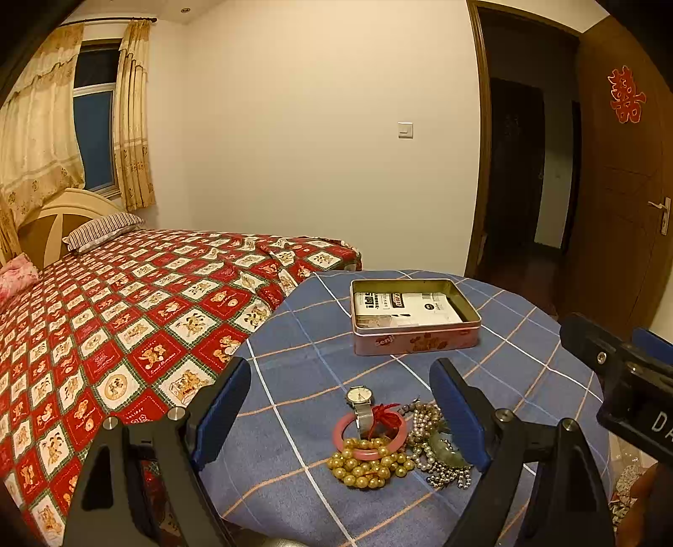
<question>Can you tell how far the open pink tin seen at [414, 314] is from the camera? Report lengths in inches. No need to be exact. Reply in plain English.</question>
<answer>The camera sees the open pink tin seen at [414, 314] at a depth of 18 in.</answer>
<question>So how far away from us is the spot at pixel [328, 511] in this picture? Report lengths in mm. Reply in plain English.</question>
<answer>The spot at pixel [328, 511] is at a depth of 167 mm.</answer>
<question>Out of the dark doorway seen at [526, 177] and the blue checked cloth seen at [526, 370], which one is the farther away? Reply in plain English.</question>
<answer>Of the dark doorway seen at [526, 177] and the blue checked cloth seen at [526, 370], the more remote from the camera is the dark doorway.</answer>
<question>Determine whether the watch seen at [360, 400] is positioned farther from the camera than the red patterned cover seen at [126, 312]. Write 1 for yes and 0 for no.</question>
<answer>0</answer>
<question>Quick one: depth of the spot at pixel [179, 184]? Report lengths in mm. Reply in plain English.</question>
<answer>The spot at pixel [179, 184] is at a depth of 1981 mm.</answer>
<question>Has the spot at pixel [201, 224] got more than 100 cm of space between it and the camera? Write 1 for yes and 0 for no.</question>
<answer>1</answer>
